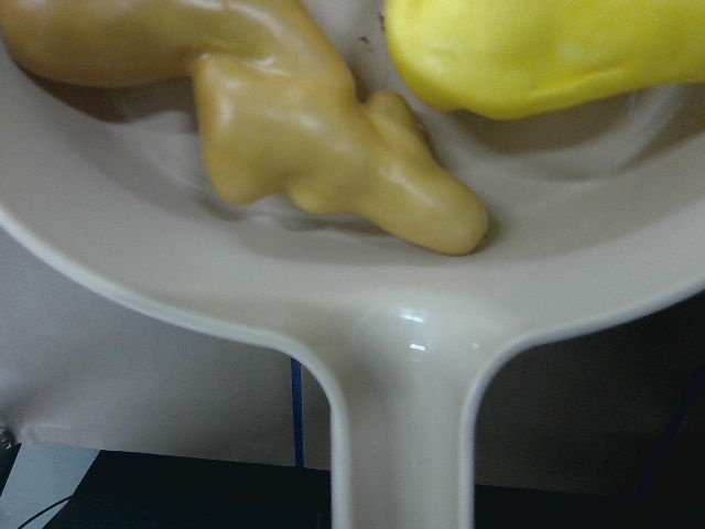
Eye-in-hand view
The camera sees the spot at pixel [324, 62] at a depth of 5.6 in.
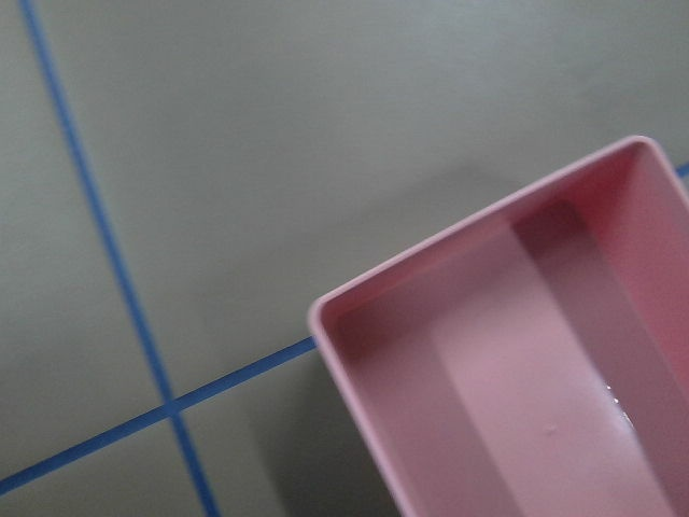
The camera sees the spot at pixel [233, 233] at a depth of 15.7 in.
